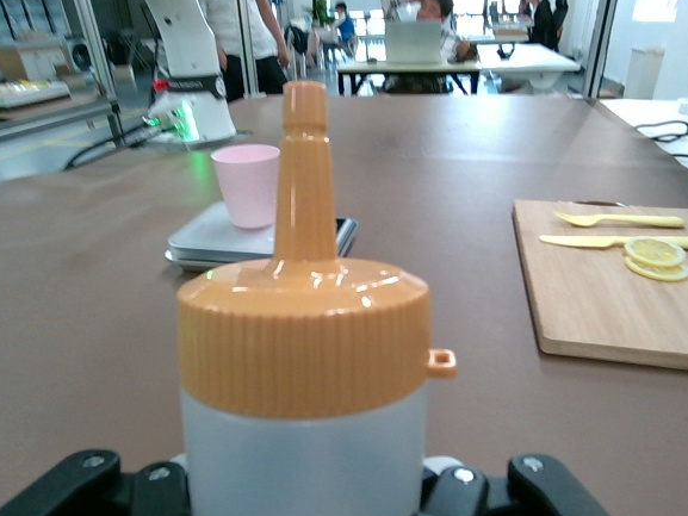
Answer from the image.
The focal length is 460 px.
Prompt: Q: distance between the point at (416, 424) and the point at (473, 188) (centimeters)? Just the number.
Response: 70.8

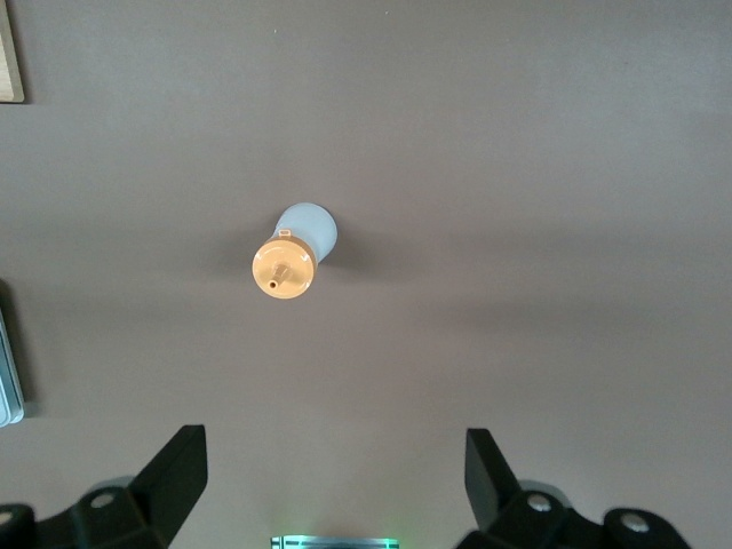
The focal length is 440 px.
Prompt: Q: distance between the point at (376, 350) and the point at (13, 301) (centimeters)? Just the number.
Response: 46.8

